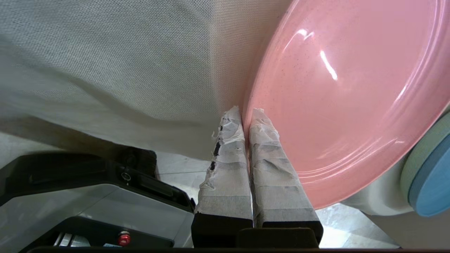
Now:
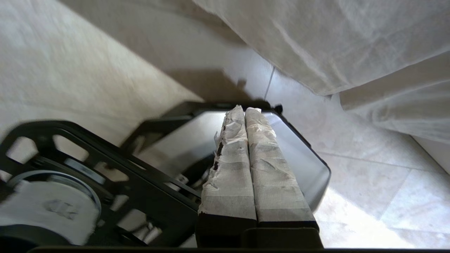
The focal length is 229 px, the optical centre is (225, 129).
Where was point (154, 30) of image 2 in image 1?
out of view
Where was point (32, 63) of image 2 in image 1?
out of view
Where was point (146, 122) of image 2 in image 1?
out of view
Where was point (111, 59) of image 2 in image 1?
out of view
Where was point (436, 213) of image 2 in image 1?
hidden
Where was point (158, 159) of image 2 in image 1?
out of view
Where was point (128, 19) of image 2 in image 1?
out of view
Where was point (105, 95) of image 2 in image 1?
out of view
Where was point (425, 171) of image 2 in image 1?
hidden
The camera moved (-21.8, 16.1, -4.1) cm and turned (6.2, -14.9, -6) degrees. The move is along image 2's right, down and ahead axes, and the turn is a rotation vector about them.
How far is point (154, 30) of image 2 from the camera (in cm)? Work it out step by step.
Same point in image 1: out of view, so can't triangulate
Depth ≈ 60.8 cm
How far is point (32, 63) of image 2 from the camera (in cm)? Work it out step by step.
Same point in image 1: out of view, so can't triangulate
Depth ≈ 60.5 cm
